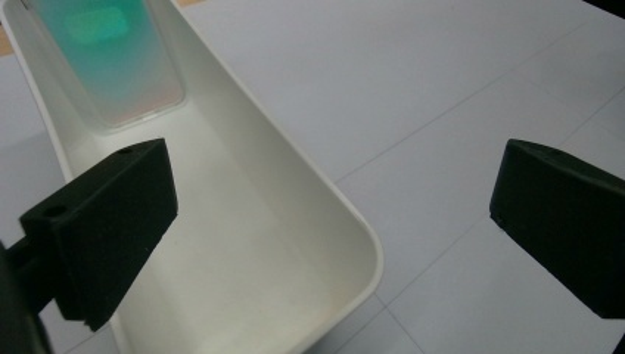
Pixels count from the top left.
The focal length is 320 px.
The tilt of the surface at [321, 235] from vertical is 1 deg.
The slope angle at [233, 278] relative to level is 1 deg.
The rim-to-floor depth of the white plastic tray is 93 millimeters.
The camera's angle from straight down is 34 deg.
